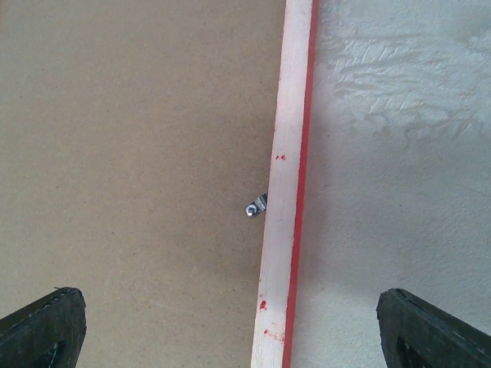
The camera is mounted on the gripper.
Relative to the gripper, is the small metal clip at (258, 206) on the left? No.
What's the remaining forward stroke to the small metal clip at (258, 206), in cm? 8.6 cm.
